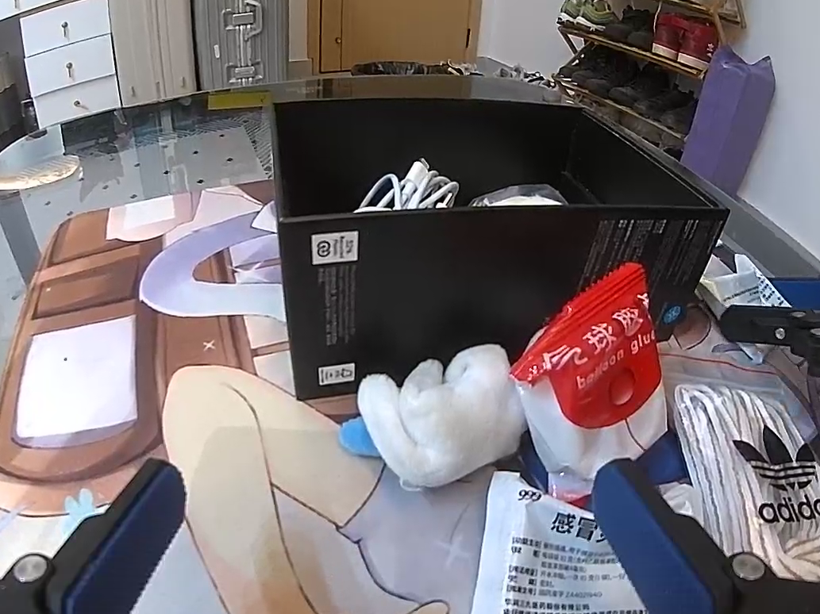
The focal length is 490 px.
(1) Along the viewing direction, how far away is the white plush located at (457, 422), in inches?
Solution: 5.4 inches
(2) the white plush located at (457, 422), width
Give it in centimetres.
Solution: 4.7 centimetres
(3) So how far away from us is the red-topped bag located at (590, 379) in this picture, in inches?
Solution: 5.2 inches
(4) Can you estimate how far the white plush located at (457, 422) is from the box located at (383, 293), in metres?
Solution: 0.045 metres
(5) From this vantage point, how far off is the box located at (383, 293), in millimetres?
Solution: 149 millimetres
